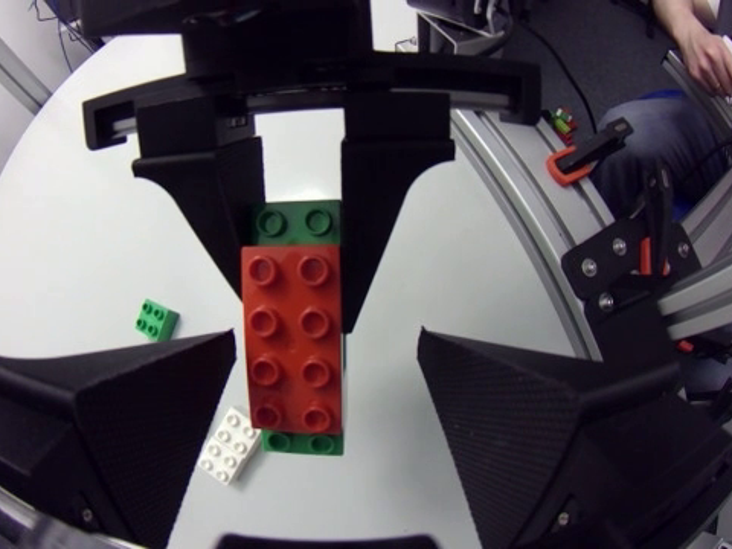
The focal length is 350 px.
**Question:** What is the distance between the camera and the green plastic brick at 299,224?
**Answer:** 4.4 inches

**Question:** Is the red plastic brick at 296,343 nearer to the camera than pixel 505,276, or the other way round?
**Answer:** The red plastic brick at 296,343

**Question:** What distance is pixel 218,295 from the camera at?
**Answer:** 11.4 inches

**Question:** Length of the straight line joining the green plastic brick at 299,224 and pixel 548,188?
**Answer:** 8.9 inches

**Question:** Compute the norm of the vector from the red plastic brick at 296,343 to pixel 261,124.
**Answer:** 12.4 inches

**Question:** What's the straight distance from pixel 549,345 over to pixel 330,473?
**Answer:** 7.9 inches

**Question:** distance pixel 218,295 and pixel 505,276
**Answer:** 9.8 inches

